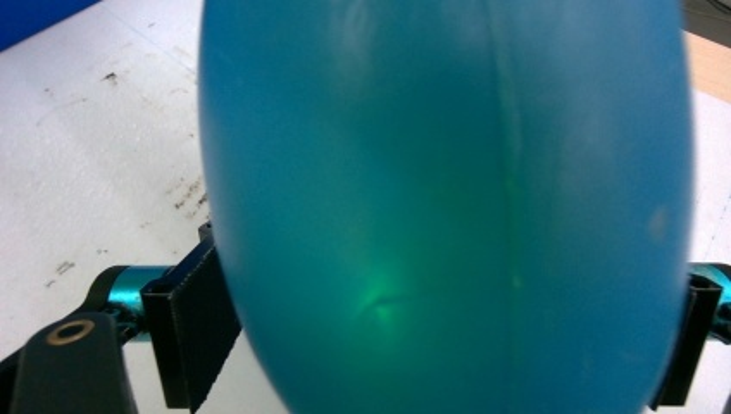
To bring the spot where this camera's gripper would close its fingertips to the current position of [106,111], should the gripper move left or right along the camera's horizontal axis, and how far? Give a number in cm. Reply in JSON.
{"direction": "left", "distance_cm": 18.4}

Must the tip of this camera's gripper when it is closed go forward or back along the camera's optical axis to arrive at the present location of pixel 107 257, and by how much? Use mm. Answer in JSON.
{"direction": "forward", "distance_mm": 89}

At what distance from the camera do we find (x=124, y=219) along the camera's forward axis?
212mm

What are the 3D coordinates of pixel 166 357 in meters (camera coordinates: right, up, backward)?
(-0.038, -0.029, -0.071)

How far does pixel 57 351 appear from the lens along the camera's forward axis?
5.5cm

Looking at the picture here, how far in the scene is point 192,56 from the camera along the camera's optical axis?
276mm

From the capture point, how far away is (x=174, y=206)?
216 mm

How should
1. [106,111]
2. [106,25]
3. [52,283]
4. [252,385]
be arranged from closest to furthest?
[252,385] → [52,283] → [106,111] → [106,25]

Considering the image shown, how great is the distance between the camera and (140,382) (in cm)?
17.2

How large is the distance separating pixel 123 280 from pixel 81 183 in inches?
7.70

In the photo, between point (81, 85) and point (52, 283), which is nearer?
point (52, 283)

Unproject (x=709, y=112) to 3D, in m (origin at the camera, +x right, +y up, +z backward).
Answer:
(0.226, 0.061, -0.244)

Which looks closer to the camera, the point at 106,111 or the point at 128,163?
the point at 128,163

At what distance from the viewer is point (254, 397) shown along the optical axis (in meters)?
0.17

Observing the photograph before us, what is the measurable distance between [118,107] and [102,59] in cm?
5.6

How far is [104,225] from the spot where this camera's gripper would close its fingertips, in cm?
18.5

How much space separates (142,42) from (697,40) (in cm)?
43.9

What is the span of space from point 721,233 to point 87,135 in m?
0.38

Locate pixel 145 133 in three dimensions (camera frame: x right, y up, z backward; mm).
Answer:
(-142, 47, -242)

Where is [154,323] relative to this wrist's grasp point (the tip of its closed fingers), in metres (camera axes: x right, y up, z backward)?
(-0.048, -0.015, 0.043)

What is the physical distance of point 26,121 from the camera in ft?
0.82

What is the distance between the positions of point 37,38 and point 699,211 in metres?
0.47

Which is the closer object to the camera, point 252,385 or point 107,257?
point 252,385

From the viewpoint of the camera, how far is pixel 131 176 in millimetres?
226

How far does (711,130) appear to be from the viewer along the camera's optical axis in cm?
23.7

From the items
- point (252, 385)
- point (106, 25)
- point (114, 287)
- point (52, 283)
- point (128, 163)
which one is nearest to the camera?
point (114, 287)

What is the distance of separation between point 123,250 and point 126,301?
0.16 meters
